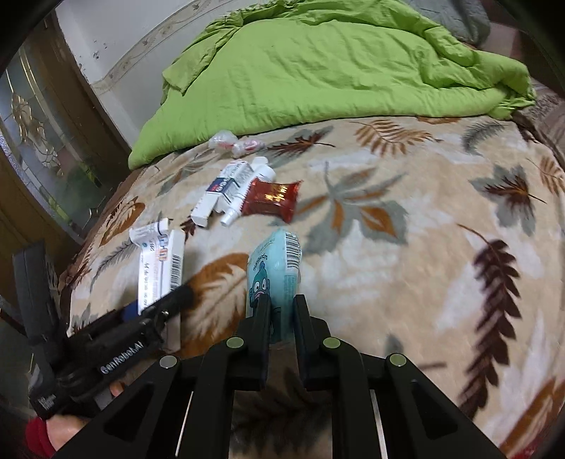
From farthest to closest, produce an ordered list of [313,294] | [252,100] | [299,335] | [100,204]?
1. [100,204]
2. [252,100]
3. [313,294]
4. [299,335]

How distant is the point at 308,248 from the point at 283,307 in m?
0.113

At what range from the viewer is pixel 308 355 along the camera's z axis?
0.069 m

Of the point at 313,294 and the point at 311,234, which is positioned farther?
the point at 311,234

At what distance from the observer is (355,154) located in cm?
30.0

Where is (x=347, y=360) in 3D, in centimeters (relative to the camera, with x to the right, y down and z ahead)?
(2.3, 4.6, 6.4)

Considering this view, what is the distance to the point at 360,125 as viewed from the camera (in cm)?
36.0

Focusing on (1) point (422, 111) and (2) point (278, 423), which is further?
(1) point (422, 111)

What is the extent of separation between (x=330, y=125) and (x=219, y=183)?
25.2 centimetres

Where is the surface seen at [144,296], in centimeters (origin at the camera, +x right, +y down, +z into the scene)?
(-13.3, 6.3, 17.2)

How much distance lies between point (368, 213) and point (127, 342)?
0.779ft

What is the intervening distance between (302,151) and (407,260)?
251 mm

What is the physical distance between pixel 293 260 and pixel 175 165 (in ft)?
1.632

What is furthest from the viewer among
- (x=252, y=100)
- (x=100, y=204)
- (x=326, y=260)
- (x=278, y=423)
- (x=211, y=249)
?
(x=100, y=204)

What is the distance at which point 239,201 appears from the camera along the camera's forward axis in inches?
10.85

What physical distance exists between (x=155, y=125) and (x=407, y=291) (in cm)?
72.8

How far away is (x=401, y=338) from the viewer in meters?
0.125

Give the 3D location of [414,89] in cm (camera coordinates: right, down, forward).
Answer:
(28.6, -31.0, 33.5)

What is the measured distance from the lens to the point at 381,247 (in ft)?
0.608

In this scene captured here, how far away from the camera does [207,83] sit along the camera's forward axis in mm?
467

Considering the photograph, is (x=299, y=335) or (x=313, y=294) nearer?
(x=299, y=335)

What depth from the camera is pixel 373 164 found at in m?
0.271

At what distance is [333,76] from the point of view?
15.99 inches
